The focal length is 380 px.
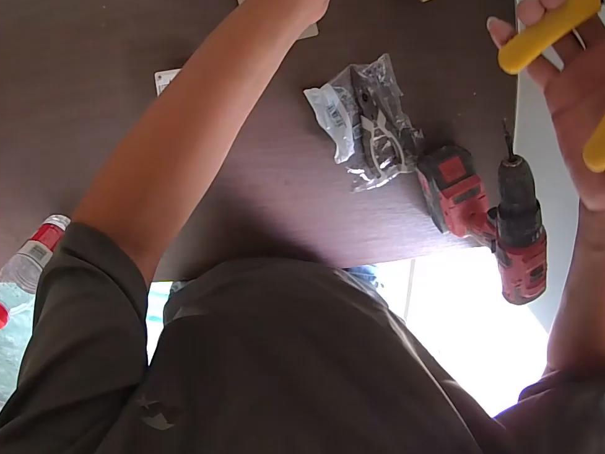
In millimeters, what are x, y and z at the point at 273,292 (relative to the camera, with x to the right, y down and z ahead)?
(-31, 72, 411)

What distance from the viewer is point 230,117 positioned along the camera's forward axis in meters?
0.26

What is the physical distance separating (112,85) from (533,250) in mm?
513

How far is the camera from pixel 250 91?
0.26 meters

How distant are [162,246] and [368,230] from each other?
0.36 meters

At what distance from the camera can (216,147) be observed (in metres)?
0.28

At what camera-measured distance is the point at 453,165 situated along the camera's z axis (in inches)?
18.92

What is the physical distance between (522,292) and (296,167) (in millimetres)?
330

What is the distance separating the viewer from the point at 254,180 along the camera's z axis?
52.7 centimetres

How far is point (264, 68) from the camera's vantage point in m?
0.25

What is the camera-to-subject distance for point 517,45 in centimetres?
17.9

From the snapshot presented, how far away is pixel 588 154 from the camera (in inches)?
6.53

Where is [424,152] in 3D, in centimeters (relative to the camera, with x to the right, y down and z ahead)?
(17.6, -10.2, 51.8)

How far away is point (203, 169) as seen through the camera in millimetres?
283

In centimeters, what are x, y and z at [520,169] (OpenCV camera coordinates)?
(19.3, -4.4, 29.1)
